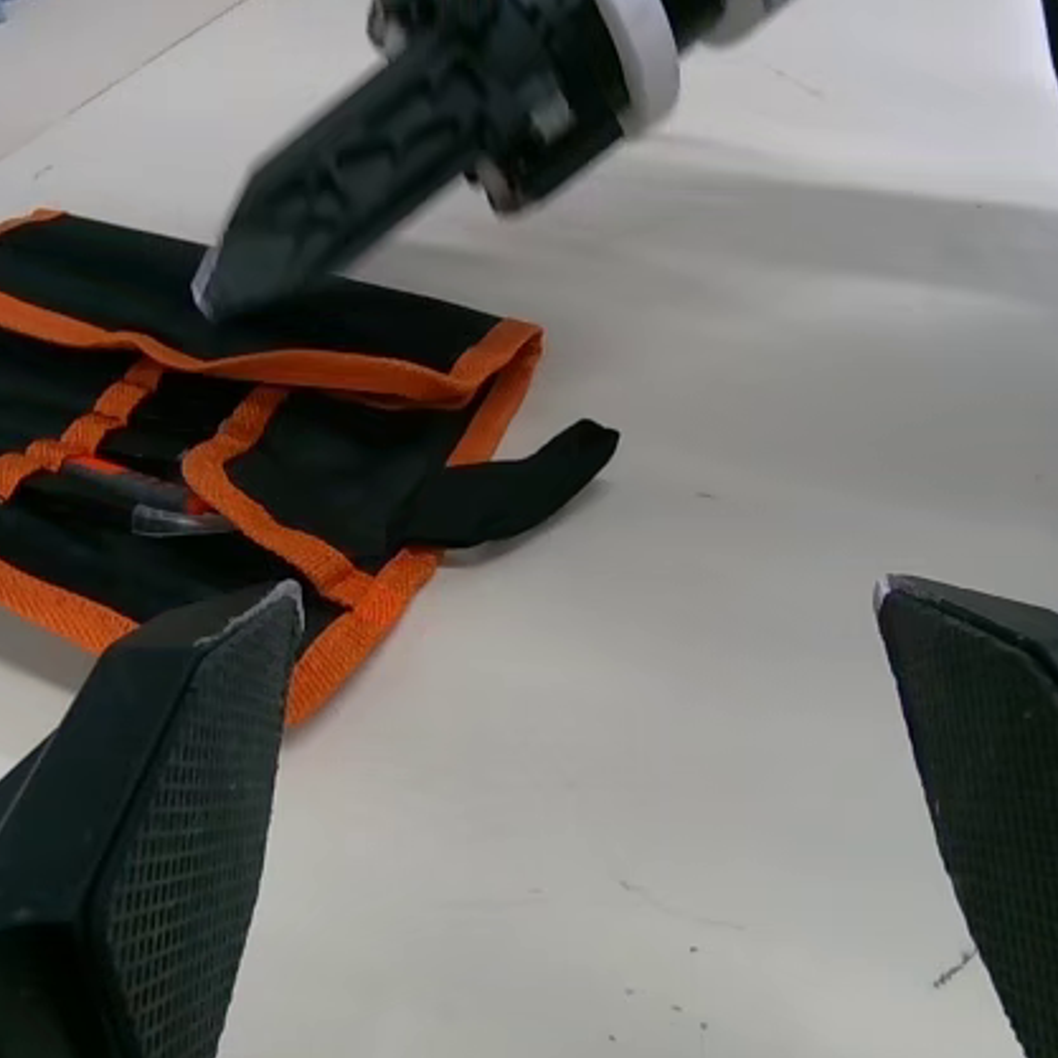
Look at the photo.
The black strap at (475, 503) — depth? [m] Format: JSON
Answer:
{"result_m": 0.222}
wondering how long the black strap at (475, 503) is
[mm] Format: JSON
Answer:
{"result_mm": 53}
